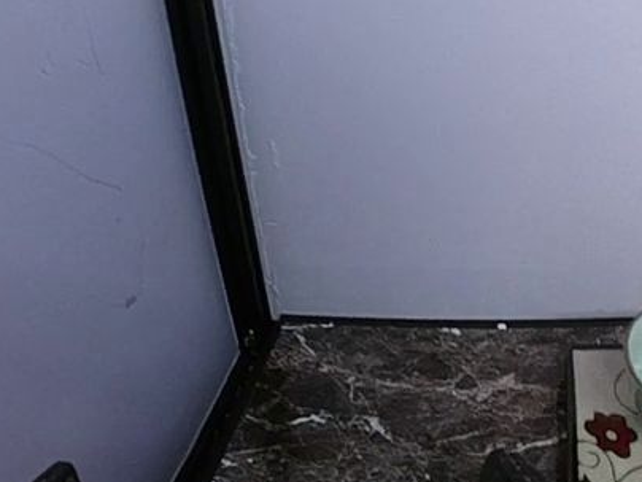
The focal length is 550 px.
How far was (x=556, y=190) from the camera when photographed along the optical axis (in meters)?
0.421

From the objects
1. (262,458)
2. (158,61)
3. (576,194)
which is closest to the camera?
(262,458)

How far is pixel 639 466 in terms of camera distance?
292 millimetres

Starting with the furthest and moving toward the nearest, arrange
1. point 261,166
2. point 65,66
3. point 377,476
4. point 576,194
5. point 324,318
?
point 324,318
point 261,166
point 576,194
point 377,476
point 65,66

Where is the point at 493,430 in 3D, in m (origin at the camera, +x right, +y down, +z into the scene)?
(0.122, 0.133, 0.357)

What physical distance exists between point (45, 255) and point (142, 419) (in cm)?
14.4

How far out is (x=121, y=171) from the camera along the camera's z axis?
341mm

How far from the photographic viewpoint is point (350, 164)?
451mm

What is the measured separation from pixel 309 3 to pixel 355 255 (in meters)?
0.221

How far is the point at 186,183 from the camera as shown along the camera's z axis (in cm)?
43.2

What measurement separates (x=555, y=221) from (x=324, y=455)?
26.4 centimetres

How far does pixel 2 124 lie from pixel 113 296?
0.136 metres

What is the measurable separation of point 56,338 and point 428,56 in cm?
32.3

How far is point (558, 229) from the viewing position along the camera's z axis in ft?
1.434

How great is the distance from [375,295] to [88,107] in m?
0.309

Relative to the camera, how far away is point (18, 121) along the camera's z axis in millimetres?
245

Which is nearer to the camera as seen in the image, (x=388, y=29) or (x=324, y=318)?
(x=388, y=29)

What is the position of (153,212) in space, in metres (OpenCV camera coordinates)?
(-0.121, -0.020, 0.381)

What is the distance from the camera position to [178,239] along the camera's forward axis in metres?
0.417

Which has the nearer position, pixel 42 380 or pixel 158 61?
pixel 42 380

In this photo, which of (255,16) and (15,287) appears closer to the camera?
(15,287)

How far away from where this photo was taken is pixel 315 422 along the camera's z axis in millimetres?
387

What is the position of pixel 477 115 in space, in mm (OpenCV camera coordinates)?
(124, -96, 408)
